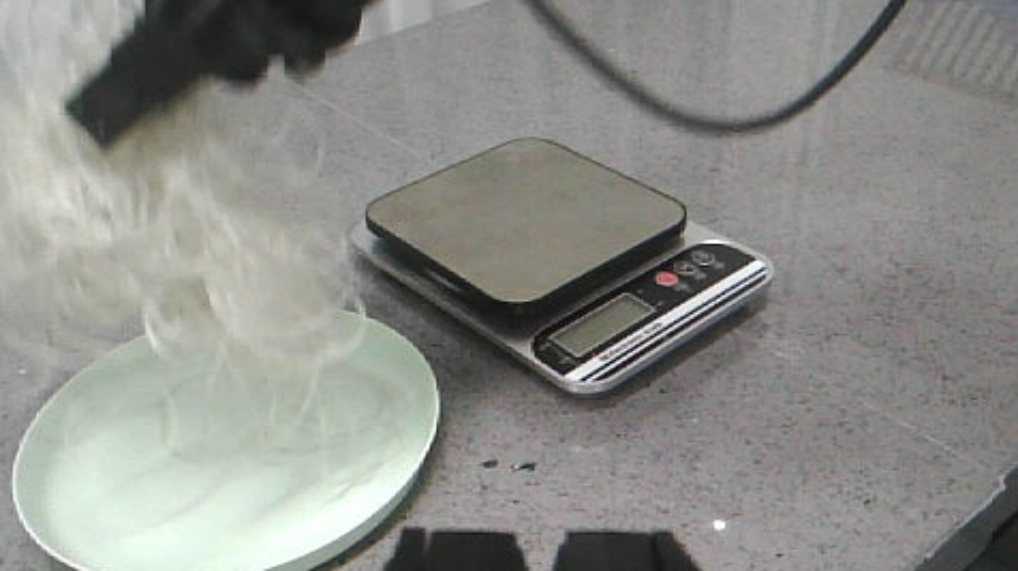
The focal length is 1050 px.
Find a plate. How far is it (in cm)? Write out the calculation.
Pixel: (167, 477)
Opposite edges: (14, 487), (432, 435)
Span in pixels = √((432 - 14)² + (487 - 435)²) = 421 px
Real span ≈ 17.5 cm
Depth = focal length × real span / span in pixels = 1050 × 17.5 / 421 = 43.6 cm
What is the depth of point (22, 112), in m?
0.36
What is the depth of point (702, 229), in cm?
57.9
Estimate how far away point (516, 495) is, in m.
0.45
